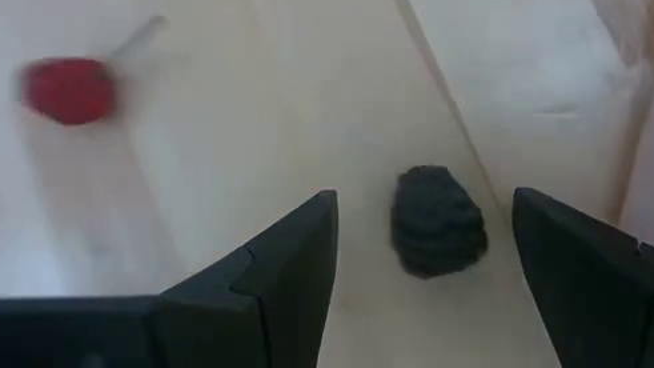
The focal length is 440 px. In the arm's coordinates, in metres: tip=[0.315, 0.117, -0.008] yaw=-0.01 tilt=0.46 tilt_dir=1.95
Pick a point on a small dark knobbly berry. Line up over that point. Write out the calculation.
Small dark knobbly berry: pixel (437, 223)
Going straight down, the gripper lands at: (428, 201)
Offset right in the image ≈ 0.002 m
Offset up in the image ≈ -0.006 m
Image right, in the arm's axes = (cos(yaw), sin(yaw)) = (cos(-0.01), sin(-0.01)) = (1.000, -0.010)
Image up, in the arm's axes = (-sin(yaw), cos(yaw)) = (0.010, 1.000)
Move = offset right * image right + offset up * image up = 0.002 * (1.000, -0.010) + (-0.006) * (0.010, 1.000) = (0.002, -0.006) m
Goal = tip + move = (0.315, 0.117) + (0.002, -0.006) = (0.317, 0.111) m
Length of the move = sqrt(0.002^2 + (-0.006)^2) = 0.006 m
Lined up before moving (within 0.02 m)? 0.006 < 0.02, so yes
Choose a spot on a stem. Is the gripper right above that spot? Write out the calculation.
Stem: pixel (139, 36)
Going straight down, the gripper lands at: (428, 201)
Offset right in the image ≈ -0.090 m
Offset up in the image ≈ 0.048 m
Image right, in the arm's axes = (cos(yaw), sin(yaw)) = (cos(-0.01), sin(-0.01)) = (1.000, -0.010)
Image up, in the arm's axes = (-sin(yaw), cos(yaw)) = (0.010, 1.000)
Move = offset right * image right + offset up * image up = -0.090 * (1.000, -0.010) + 0.048 * (0.010, 1.000) = (-0.090, 0.049) m
Goal = tip + move = (0.315, 0.117) + (-0.090, 0.049) = (0.225, 0.166) m
Length of the move = sqrt((-0.090)^2 + 0.049^2) = 0.102 m
Lined up (within 0.02 m)? 0.102 >= 0.02, so no
